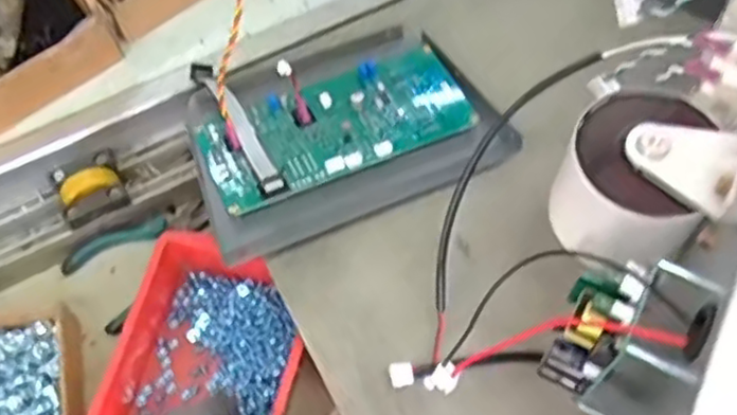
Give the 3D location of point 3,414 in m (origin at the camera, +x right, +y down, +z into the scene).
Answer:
(-0.273, 0.155, 0.547)

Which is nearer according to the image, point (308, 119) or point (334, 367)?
point (334, 367)

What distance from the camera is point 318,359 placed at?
1.657 ft

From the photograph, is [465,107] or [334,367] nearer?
[334,367]

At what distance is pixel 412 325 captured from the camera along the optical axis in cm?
50.3

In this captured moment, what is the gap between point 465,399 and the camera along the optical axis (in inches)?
18.93

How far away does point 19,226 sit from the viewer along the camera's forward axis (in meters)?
0.63

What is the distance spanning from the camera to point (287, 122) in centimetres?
55.3

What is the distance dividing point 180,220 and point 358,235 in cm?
17.9

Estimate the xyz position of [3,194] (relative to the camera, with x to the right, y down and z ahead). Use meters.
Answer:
(-0.306, -0.011, 0.613)

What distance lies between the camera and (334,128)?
0.55 m

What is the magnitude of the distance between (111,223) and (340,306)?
23.0 cm

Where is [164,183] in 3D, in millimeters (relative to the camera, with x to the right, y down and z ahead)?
(-173, -20, 622)

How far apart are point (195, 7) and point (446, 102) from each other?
24.0 cm

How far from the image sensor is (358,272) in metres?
0.52

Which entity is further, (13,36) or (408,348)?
(13,36)

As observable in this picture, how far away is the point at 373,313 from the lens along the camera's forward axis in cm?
50.9

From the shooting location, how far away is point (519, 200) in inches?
21.77

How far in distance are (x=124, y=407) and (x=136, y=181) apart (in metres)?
0.19

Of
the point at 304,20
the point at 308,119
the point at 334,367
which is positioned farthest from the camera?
the point at 304,20

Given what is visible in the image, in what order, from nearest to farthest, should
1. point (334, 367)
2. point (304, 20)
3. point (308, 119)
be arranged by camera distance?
point (334, 367)
point (308, 119)
point (304, 20)

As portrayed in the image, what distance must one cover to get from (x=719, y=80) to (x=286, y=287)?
306 millimetres
